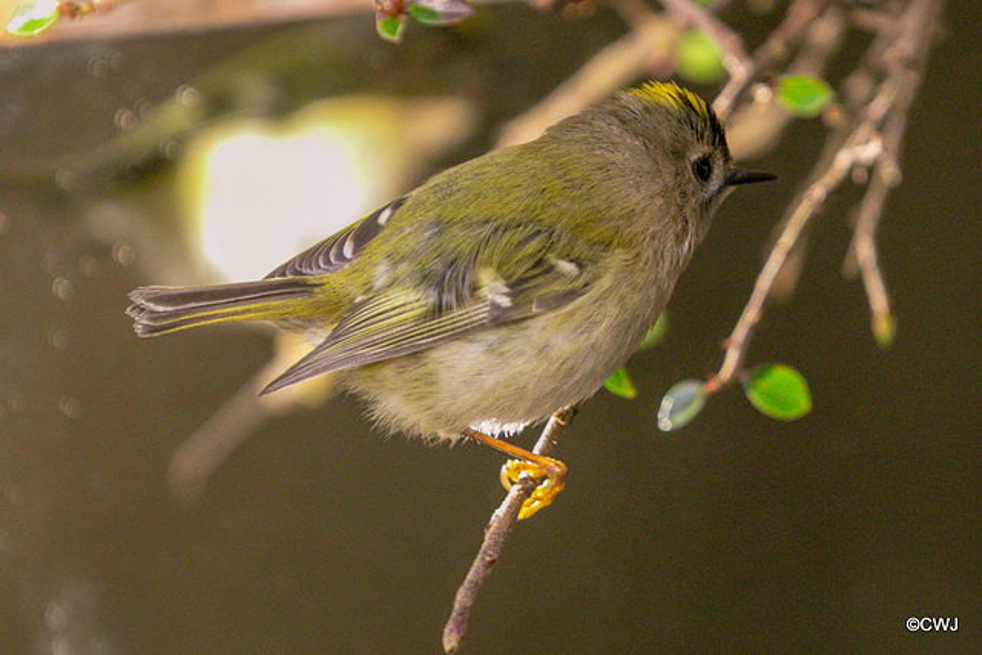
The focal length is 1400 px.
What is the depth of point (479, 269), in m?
0.188
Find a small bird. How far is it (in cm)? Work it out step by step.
Position in the image: (496, 276)
Endpoints: (137, 332), (767, 175)
Size in the image = √((767 - 137)² + (332 - 175)²) = 649 px
Physical size ≈ 8.9 cm
Distance from the camera = focal length × physical size / size in the image = 1400 × 8.9 / 649 = 19.2 cm
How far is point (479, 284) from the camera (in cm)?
18.7
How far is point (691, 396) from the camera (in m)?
0.186
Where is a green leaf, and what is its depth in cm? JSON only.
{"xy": [778, 391], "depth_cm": 18.9}
